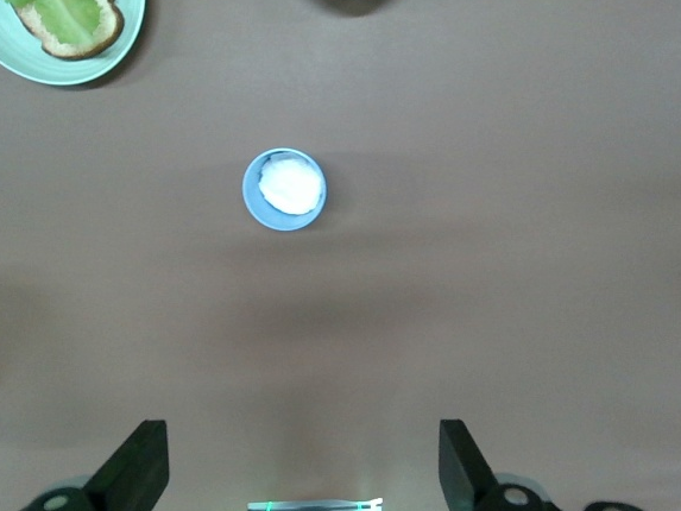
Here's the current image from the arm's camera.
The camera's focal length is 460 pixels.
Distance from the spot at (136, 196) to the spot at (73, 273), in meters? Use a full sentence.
The actual distance between the spot at (73, 273) and the spot at (136, 196) is close to 0.131 meters.
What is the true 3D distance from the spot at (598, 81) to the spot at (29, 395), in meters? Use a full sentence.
The direct distance between the spot at (598, 81) and the spot at (29, 395) works out to 0.804 meters.
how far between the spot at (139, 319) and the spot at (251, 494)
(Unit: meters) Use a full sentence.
The spot at (139, 319) and the spot at (251, 494) are 0.301 meters apart.
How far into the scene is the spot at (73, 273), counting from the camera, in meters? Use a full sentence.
The spot at (73, 273) is at a depth of 0.561 meters.
